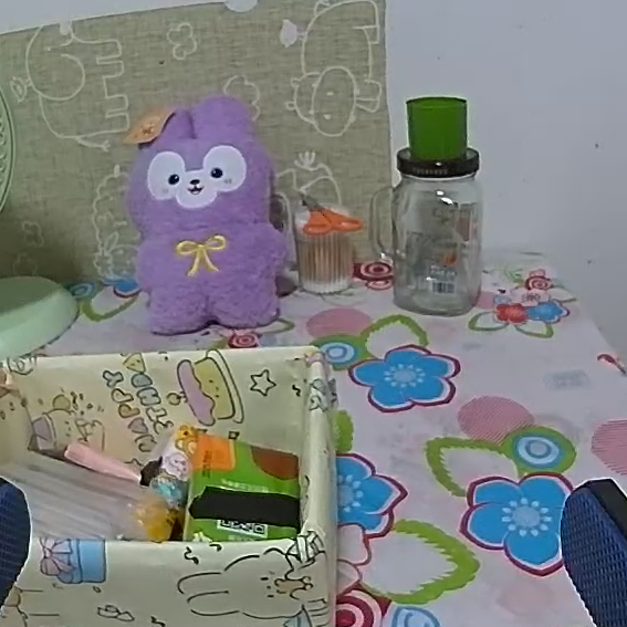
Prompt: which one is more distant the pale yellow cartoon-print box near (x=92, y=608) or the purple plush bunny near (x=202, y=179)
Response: the purple plush bunny

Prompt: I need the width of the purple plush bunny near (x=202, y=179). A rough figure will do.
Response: 12 cm

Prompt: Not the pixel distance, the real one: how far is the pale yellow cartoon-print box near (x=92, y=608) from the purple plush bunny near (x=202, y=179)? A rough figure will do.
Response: 42 cm

